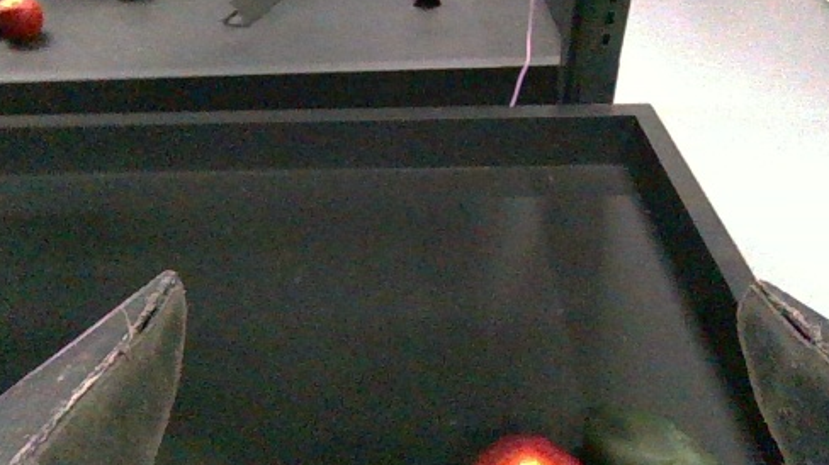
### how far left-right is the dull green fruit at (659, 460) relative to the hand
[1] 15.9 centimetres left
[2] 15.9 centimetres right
2

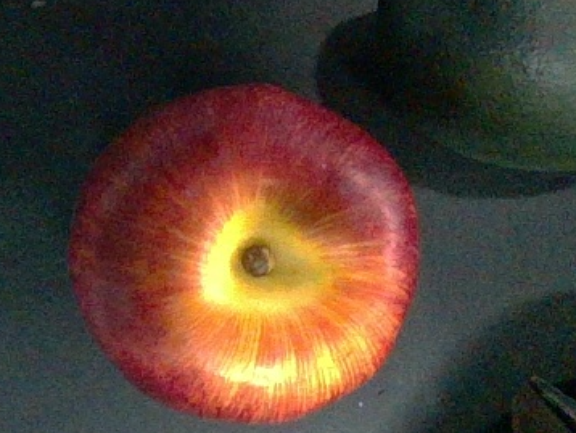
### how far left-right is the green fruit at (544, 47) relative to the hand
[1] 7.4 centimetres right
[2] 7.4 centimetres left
1

